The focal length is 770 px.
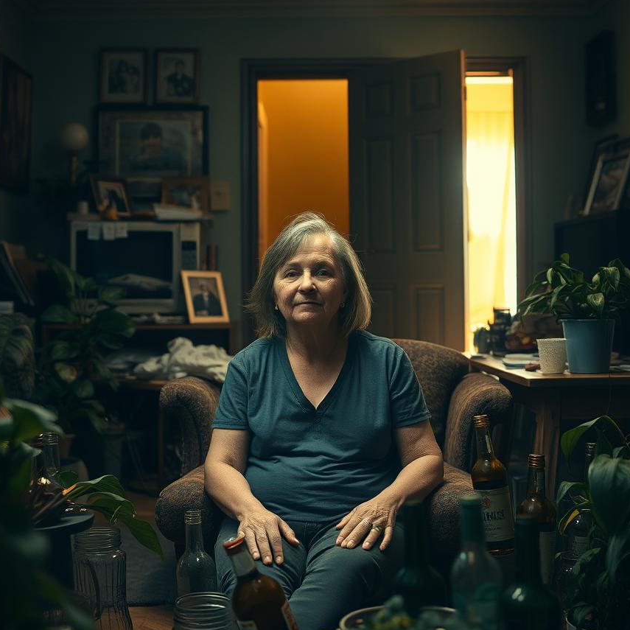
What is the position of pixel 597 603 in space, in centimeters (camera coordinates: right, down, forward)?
(43, 44, 120)

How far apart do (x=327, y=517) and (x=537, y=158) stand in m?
3.66

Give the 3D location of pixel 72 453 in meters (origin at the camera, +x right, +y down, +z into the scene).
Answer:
(-1.22, 0.70, 3.87)

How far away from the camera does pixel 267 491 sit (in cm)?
172

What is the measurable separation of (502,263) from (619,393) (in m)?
4.54

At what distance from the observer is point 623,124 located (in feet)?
14.4

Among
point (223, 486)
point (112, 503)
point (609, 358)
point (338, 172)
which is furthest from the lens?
point (338, 172)

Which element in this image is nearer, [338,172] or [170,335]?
[170,335]

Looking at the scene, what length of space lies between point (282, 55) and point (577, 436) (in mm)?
3859

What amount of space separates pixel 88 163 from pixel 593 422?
381 cm

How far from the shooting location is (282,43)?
4.71 meters

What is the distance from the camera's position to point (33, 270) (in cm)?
402

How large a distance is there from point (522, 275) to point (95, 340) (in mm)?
2577

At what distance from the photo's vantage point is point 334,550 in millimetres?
1538

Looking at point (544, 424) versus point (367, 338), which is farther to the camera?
point (544, 424)

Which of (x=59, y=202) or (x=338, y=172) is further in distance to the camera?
(x=338, y=172)

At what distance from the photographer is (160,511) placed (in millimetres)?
1784

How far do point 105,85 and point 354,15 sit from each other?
5.18ft

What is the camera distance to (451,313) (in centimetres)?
441

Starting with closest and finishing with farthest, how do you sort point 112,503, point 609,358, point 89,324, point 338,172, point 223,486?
point 112,503 → point 223,486 → point 609,358 → point 89,324 → point 338,172

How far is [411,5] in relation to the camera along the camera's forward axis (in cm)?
468

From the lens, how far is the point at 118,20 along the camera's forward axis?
4.68m

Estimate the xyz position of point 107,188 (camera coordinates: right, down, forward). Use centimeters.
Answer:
(-120, -73, 445)
